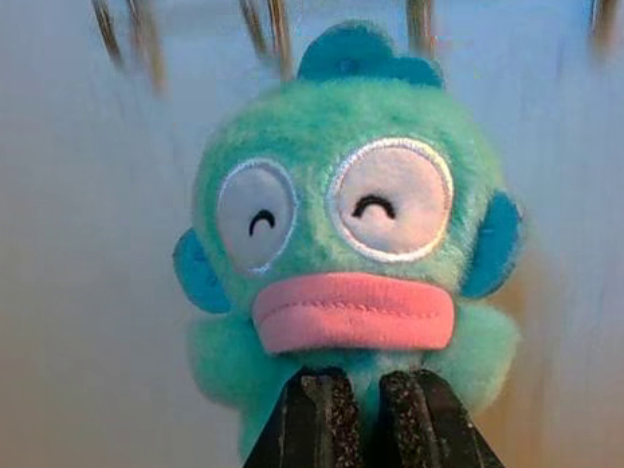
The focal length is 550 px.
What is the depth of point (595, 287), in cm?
13.4
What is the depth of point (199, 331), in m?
0.112
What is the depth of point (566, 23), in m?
0.123
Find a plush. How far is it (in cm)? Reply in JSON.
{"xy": [357, 221], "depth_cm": 9.6}
